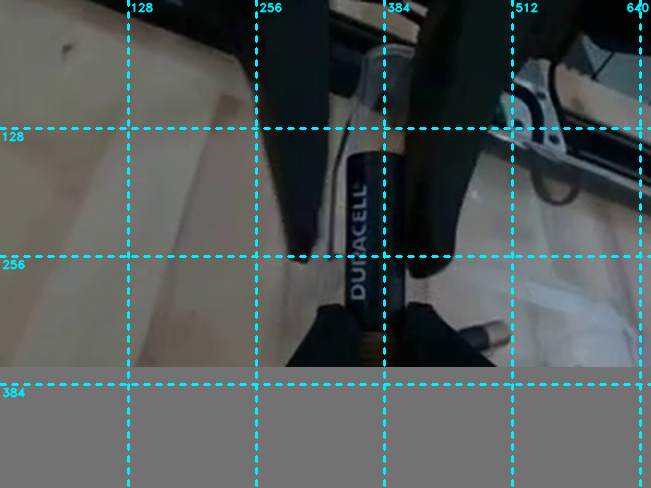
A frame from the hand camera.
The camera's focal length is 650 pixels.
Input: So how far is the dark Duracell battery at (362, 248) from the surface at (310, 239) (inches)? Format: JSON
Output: {"estimate_in": 0.3}
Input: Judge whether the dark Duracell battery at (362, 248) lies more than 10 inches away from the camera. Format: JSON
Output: {"estimate": false}
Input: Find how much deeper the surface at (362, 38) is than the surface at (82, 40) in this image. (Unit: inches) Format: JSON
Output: {"estimate_in": 3.9}
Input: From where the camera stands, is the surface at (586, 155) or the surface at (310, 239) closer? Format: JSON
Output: {"estimate": "surface at (310, 239)"}
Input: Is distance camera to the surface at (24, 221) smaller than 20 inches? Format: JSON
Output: {"estimate": true}
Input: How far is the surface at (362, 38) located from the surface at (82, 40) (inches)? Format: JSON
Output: {"estimate_in": 7.8}
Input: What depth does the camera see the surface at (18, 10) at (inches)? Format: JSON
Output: {"estimate_in": 14.7}
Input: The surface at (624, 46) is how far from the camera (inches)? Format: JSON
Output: {"estimate_in": 6.6}
